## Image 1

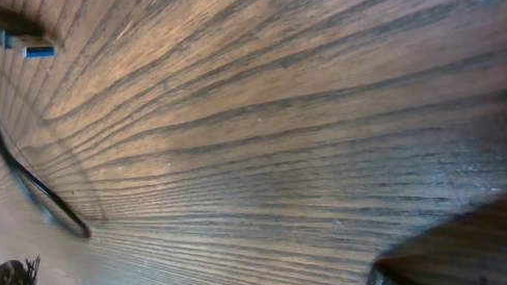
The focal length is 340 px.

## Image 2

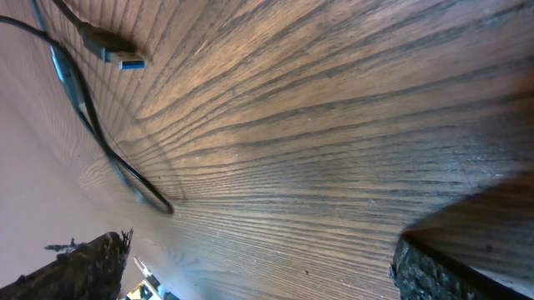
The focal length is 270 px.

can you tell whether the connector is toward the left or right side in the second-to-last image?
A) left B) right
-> A)
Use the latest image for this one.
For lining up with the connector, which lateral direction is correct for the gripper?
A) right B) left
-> B)
